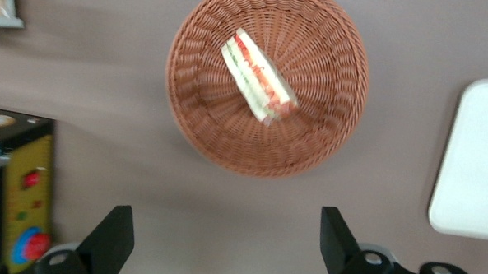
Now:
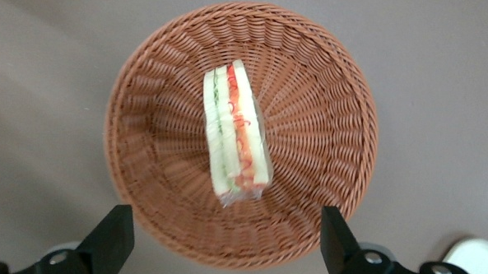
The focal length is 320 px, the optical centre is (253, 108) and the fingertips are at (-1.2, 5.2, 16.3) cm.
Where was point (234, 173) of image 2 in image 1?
[265, 102]
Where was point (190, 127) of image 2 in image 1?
[228, 90]
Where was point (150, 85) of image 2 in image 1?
[188, 74]
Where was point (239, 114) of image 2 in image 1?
[254, 65]
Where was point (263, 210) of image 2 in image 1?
[304, 126]
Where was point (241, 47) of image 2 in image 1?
[237, 18]
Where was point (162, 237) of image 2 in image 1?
[242, 169]
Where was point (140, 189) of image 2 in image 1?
[214, 145]
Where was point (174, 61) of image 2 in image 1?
[196, 49]
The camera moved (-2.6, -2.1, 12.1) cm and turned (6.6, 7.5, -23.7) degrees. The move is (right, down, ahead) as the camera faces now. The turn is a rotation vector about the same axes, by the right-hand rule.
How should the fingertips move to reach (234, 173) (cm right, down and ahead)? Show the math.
In image 1: (265, 102)
Lens distortion: small
Corrected for the turn = (265, 102) rotated by (-6.6, -7.5, 23.7) degrees = (218, 135)
Shift in y = 135 − 173 = -38 px
Pixels from centre = 135 − 108 = 27 px
Depth = (focal length × move down − pixels from centre × move ahead) / shift = (320 × (-2.1) − 27 × 12.1) / (-38) = (-672 − 326.7) / (-38) = -998.7 / (-38) = 26.3 cm
Right of the camera = (x − centre x) × depth / focal length = (234 − 253) × 26.3 / 320 = -1.6 cm
Down from the camera = (y − centre y) × depth / focal length = (173 − 108) × 26.3 / 320 = 5.3 cm
From the fingertips = (right, down, depth) − fingertips = (-1.6, 5.3, 26.3) − (-1.2, 5.2, 16.3) = (-0.4, 0.1, 10.0) cm
If I closed now, would that point be between the fingertips? no
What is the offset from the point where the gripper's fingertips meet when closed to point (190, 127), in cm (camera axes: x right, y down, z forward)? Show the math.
In image 1: (228, 90)
Lens distortion: small
Corrected for the turn = (228, 90) rotated by (-6.6, -7.5, 23.7) degrees = (188, 109)
Shift in y = 109 − 127 = -18 px
Pixels from centre = 109 − 108 = 1 px
Depth = (focal length × move down − pixels from centre × move ahead) / shift = (320 × (-2.1) − 1 × 12.1) / (-18) = (-672 − 12.1) / (-18) = -684.1 / (-18) = 38.0 cm
Right of the camera = (x − centre x) × depth / focal length = (190 − 253) × 38.0 / 320 = -7.5 cm
Down from the camera = (y − centre y) × depth / focal length = (127 − 108) × 38.0 / 320 = 2.3 cm
From the fingertips = (right, down, depth) − fingertips = (-7.5, 2.3, 38.0) − (-1.2, 5.2, 16.3) = (-6.3, -2.9, 21.7) cm
If I closed now, would that point be between the fingertips? no
